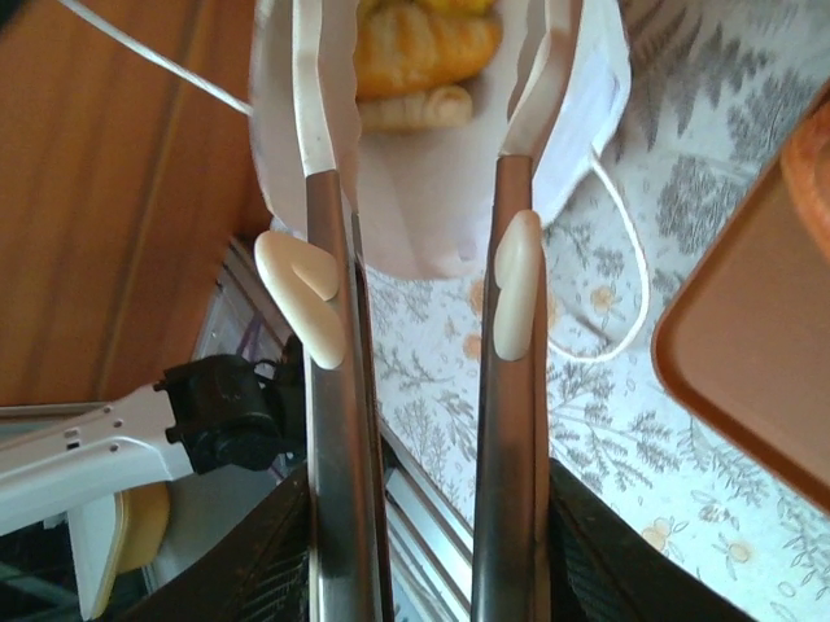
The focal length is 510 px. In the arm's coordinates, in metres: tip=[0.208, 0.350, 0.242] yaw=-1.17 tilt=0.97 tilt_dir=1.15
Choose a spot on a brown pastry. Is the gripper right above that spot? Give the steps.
Brown pastry: pixel (806, 167)
Spot straight below the gripper: (738, 431)
Error right in the picture: about 0.044 m
Error up in the picture: about 0.116 m
Picture right, in the arm's axes = (cos(yaw), sin(yaw)) = (cos(-1.17), sin(-1.17)) = (0.390, -0.921)
Picture up, in the arm's axes = (-sin(yaw), cos(yaw)) = (0.921, 0.390)
Move = error right * picture right + error up * picture up = 0.044 * (0.390, -0.921) + 0.116 * (0.921, 0.390) = (0.124, 0.005) m
New position = tip + move = (0.208, 0.350) + (0.124, 0.005) = (0.332, 0.355) m
Length of the move = sqrt(0.124^2 + 0.005^2) = 0.124 m
Lined up (within 0.02 m)? 0.124 >= 0.02, so no
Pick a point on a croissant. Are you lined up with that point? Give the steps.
Croissant: pixel (445, 106)
Spot straight below the gripper: (738, 431)
Error right in the picture: about -0.169 m
Error up in the picture: about 0.245 m
Picture right, in the arm's axes = (cos(yaw), sin(yaw)) = (cos(-1.17), sin(-1.17)) = (0.390, -0.921)
Picture up, in the arm's axes = (-sin(yaw), cos(yaw)) = (0.921, 0.390)
Move = error right * picture right + error up * picture up = -0.169 * (0.390, -0.921) + 0.245 * (0.921, 0.390) = (0.160, 0.251) m
New position = tip + move = (0.208, 0.350) + (0.160, 0.251) = (0.368, 0.601) m
Length of the move = sqrt(0.160^2 + 0.251^2) = 0.298 m
Lined up (within 0.02 m)? 0.298 >= 0.02, so no
